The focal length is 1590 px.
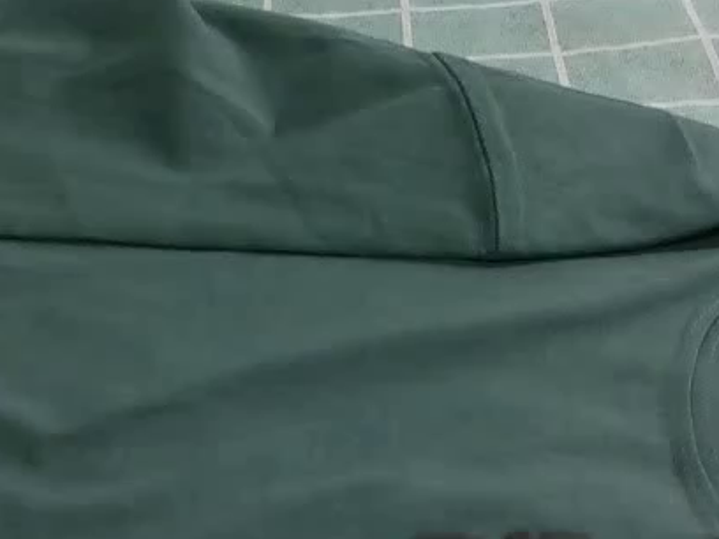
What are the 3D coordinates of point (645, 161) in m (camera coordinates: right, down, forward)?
(0.077, -0.029, 0.427)

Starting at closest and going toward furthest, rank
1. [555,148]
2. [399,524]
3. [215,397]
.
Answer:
[399,524]
[215,397]
[555,148]

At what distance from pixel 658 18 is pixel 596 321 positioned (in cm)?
16.6

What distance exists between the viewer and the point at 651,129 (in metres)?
0.436

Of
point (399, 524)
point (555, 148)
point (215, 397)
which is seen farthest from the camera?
point (555, 148)

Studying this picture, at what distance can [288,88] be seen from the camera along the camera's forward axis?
18.42 inches

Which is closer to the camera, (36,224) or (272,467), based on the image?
(272,467)

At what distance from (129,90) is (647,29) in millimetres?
166

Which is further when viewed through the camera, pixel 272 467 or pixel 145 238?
pixel 145 238

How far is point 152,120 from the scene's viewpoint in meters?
0.468

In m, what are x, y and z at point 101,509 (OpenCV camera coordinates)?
(-0.055, 0.052, 0.349)

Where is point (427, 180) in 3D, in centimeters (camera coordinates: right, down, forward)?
(1.8, -2.4, 43.1)

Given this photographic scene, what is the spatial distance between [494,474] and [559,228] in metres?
0.092

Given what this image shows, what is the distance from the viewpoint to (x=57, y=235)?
0.435m

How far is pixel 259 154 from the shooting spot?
45.4 cm

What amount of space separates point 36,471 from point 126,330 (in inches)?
2.02

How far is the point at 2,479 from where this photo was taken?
35.8 centimetres

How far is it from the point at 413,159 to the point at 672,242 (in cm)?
7.5

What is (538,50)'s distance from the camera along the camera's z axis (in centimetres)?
50.5

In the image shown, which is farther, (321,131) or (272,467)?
(321,131)

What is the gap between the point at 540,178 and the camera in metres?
0.425

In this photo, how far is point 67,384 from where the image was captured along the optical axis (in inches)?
15.08

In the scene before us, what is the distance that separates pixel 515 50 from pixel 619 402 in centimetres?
17.7
